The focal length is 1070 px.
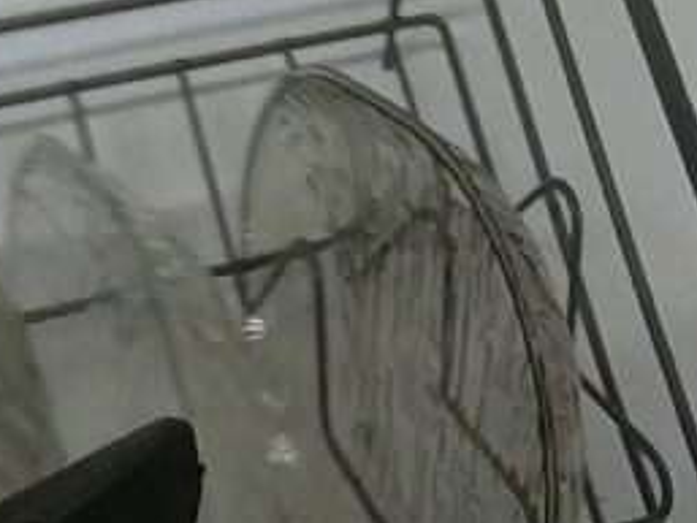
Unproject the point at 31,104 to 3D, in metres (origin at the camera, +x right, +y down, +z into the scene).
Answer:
(-0.091, -0.045, 0.328)

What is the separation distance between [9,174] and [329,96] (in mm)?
119

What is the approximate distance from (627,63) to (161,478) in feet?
0.834

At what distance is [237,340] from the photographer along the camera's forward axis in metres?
0.179

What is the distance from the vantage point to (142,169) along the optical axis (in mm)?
322

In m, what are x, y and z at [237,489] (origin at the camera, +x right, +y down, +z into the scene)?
(-0.017, 0.036, 0.172)

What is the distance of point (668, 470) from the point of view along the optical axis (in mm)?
303

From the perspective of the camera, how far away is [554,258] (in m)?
0.321

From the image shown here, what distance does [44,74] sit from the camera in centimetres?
33.1

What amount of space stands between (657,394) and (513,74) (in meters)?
0.110

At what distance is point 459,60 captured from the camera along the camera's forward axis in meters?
0.336

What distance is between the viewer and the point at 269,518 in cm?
17.5

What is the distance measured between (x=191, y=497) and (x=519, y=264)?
74 mm

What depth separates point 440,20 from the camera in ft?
1.107

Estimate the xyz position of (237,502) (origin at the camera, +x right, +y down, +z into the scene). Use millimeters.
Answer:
(-17, 38, 172)

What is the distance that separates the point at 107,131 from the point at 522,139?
0.406ft

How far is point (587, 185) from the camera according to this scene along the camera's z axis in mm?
328
